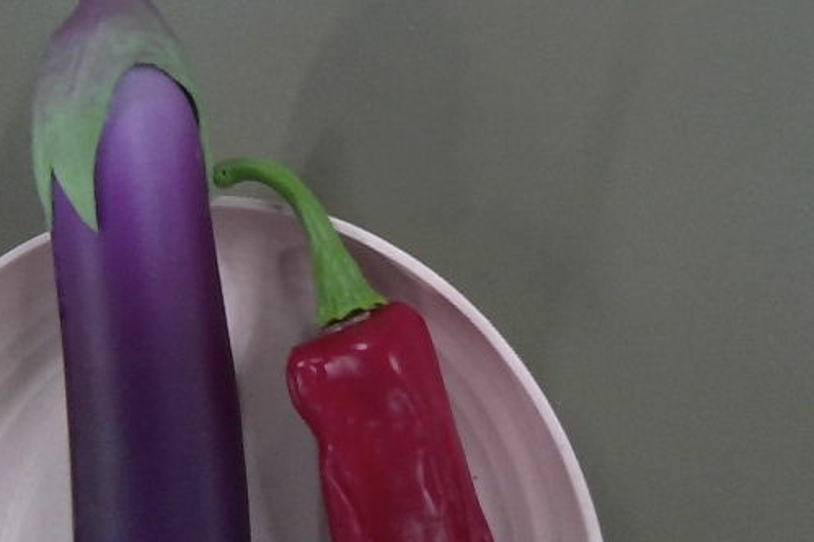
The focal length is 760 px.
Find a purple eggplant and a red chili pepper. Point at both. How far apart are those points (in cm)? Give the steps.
Purple eggplant: pixel (160, 505), depth ≈ 16.0 cm
Red chili pepper: pixel (367, 387), depth ≈ 16.8 cm
Difference across the image ≈ 4.9 cm
Depth difference = 16.8 - 16.0 = 0.8 cm
Distance = √(difference across the image² + depth difference²) = √(4.9² + 0.8²) = 5.0 cm
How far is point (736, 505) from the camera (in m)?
0.19
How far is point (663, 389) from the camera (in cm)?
20.0
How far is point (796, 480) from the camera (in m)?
0.19
